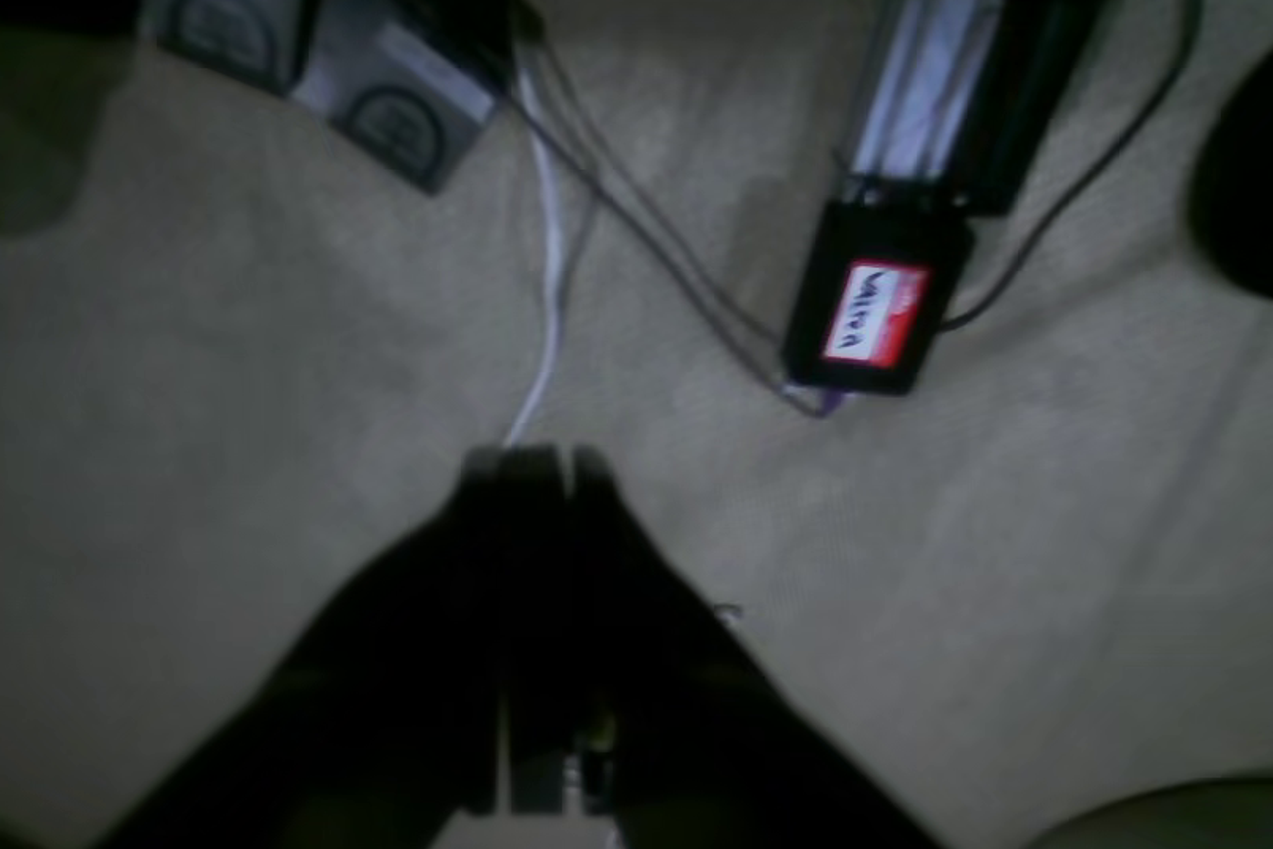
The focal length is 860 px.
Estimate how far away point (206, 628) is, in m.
0.843
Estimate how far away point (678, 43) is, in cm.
51.2
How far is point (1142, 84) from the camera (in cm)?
50.5
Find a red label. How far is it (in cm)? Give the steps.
Location: (881, 311)
Edge pixels: (856, 365), (893, 262)
Apparent size = sqrt((893 - 856)^2 + (365 - 262)^2) = 109 px
Physical size ≈ 7.1 cm
Depth = focal length * physical size / apparent size = 860 * 7.1 / 109 = 56.0 cm
